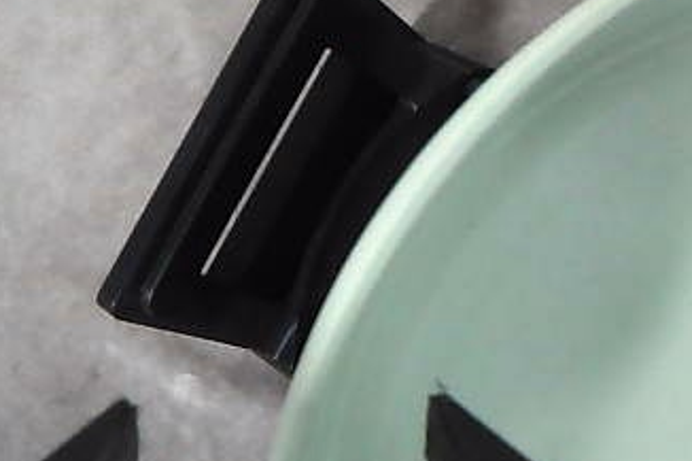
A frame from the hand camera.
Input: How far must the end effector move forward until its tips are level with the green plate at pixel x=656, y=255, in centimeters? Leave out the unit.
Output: 5.3
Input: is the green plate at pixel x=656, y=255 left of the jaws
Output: no
